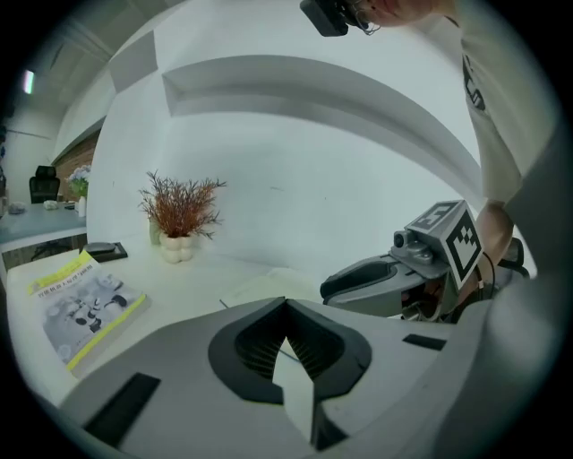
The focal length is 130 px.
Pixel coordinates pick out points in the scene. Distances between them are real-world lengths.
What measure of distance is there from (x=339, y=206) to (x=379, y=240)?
0.741ft

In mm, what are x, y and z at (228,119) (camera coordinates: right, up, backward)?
(-225, 428, -413)

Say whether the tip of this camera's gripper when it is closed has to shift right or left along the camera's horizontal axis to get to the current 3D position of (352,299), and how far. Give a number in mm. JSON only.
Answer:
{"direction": "right", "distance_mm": 56}

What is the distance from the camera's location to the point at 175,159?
429 millimetres

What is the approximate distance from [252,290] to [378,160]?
63.2 cm

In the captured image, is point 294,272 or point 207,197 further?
point 294,272

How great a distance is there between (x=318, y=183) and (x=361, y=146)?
23.9cm

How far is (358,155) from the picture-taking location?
44.1cm

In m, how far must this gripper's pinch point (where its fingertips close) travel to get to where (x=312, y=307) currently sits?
0.021

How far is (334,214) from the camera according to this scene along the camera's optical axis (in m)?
0.472

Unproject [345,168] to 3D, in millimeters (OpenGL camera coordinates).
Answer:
(214, 225, -449)

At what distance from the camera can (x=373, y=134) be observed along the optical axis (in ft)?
1.400

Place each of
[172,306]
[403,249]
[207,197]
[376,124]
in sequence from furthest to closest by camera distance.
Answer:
[376,124]
[207,197]
[172,306]
[403,249]

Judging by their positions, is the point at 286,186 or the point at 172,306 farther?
the point at 286,186

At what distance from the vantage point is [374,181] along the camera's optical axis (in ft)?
1.495

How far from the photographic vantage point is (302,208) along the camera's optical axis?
0.467 m

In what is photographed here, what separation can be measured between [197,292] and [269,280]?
192 millimetres

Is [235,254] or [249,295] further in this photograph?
[235,254]

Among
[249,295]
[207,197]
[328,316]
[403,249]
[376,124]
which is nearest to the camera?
[328,316]

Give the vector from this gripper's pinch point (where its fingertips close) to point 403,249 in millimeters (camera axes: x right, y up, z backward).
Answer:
(140, 29, -29)

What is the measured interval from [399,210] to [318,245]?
38.9 cm

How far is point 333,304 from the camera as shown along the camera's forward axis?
12.4 centimetres

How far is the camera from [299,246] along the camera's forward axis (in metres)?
0.486

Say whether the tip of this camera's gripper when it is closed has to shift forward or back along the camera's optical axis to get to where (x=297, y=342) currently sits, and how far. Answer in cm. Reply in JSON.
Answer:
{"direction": "back", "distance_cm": 2.4}

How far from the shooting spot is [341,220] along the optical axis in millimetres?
475

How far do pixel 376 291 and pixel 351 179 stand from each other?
45.1 cm

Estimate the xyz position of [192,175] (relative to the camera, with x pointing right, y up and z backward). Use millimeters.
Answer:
(-369, 214, -442)
